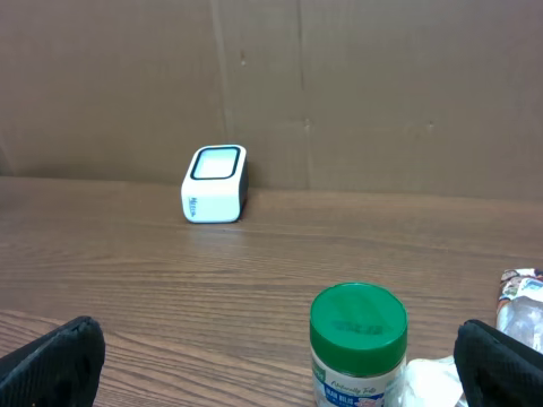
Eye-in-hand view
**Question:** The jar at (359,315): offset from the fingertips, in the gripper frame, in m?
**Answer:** 0.051 m right, then 0.099 m down, then 0.119 m forward.

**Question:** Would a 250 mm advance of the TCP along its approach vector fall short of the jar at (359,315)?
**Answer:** Nope.

